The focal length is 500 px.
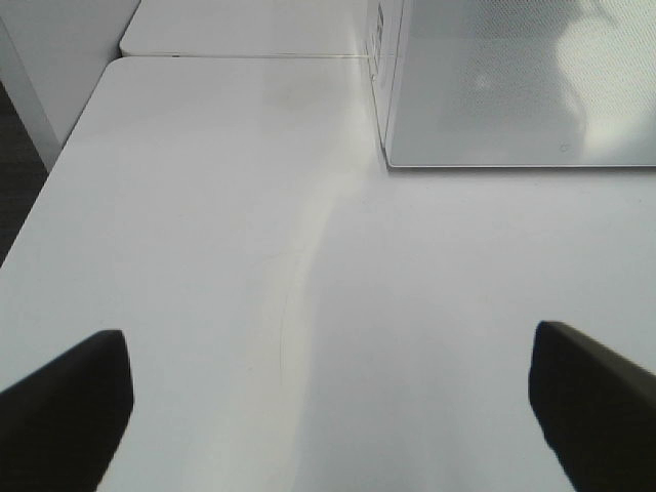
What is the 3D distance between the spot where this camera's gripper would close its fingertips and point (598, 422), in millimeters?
57

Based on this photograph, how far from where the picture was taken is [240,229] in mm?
500

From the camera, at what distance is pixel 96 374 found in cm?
10.3

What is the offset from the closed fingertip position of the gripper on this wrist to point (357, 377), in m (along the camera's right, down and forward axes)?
(0.024, 0.088, 0.272)

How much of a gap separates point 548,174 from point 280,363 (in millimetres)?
360

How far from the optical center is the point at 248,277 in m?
0.459

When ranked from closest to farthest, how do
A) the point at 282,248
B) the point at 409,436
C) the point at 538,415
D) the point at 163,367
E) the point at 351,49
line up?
1. the point at 538,415
2. the point at 409,436
3. the point at 163,367
4. the point at 282,248
5. the point at 351,49

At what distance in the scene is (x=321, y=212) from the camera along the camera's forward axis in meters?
0.517

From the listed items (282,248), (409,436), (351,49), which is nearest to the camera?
(409,436)

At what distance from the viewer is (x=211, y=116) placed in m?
0.632

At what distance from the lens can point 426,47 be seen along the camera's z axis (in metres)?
0.439

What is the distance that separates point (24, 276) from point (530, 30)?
0.493m

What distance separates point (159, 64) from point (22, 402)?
2.314 feet

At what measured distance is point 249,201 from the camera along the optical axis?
528 millimetres

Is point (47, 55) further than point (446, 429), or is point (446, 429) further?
point (47, 55)

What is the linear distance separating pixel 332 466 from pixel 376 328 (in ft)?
0.379

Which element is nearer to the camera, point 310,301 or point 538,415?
point 538,415

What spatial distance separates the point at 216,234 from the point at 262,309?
102 millimetres

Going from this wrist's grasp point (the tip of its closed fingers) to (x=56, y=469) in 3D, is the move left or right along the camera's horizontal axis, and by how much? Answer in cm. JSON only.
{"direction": "left", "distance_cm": 4.8}

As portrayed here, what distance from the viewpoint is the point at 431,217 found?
513mm

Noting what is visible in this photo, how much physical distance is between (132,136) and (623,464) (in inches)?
23.74

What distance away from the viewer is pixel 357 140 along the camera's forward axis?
1.967ft

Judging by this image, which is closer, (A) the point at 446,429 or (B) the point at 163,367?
(A) the point at 446,429

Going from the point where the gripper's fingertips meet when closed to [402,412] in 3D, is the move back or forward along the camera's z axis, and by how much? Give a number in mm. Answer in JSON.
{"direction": "forward", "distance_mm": 253}

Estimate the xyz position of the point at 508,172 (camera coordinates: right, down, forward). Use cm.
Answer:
(20.1, -5.6, 56.0)

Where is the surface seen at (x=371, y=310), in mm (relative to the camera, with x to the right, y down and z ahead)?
(39, 74, 435)

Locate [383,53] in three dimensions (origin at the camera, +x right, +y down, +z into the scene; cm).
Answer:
(6.1, -18.1, 54.0)
